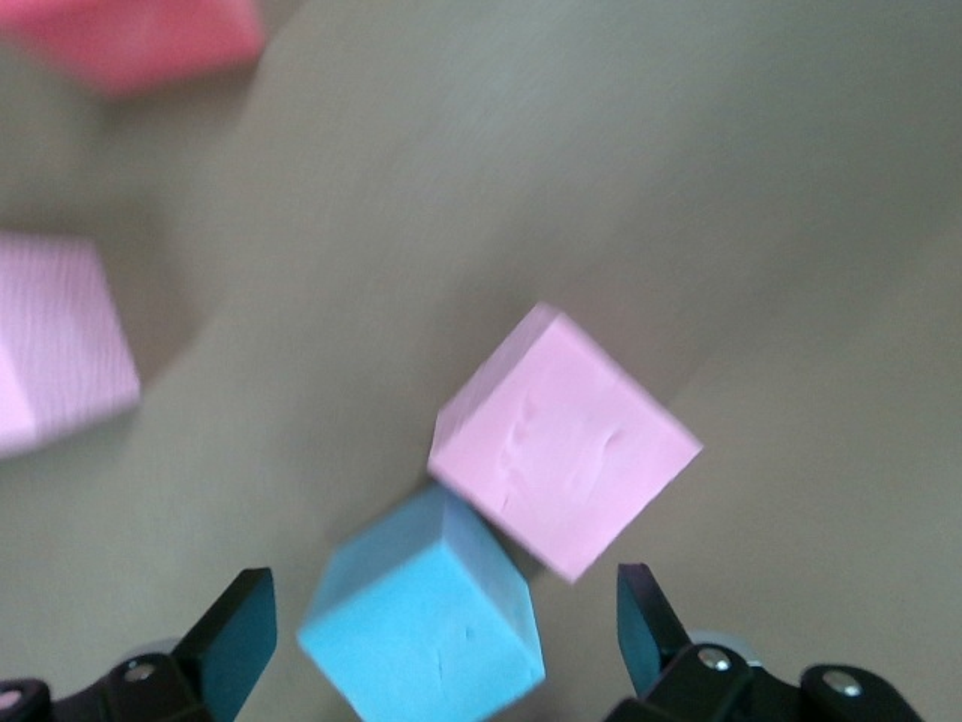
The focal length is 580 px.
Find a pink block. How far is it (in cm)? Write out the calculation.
Position in the image: (562, 436)
Endpoints: (487, 516), (625, 371)
Span in the image = √((625 − 487)² + (516 − 371)²) = 200 px
Real span ≈ 6.3 cm
Depth = focal length × real span ÷ span in the image = 580 × 6.3 ÷ 200 = 18.3 cm
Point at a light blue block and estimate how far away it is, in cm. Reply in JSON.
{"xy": [427, 623], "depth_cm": 19.0}
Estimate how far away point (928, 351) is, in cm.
23.8
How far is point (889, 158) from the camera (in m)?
0.225
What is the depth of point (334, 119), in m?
0.216
